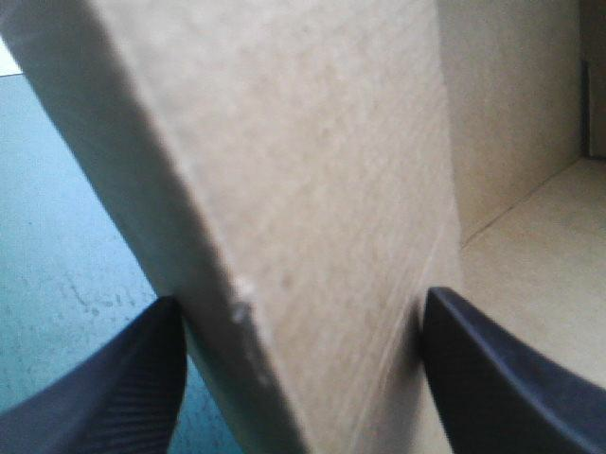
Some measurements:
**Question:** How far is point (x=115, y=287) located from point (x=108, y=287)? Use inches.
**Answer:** 0.2

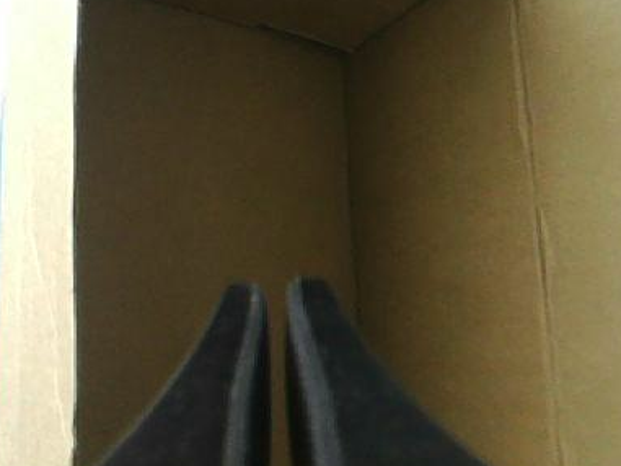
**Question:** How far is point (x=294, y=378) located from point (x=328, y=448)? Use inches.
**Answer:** 0.9

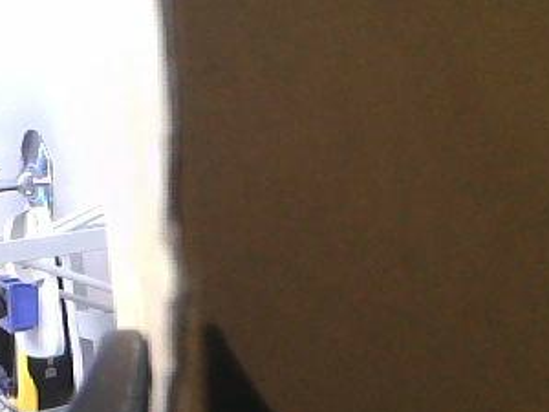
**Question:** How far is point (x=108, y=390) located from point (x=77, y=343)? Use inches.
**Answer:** 75.4

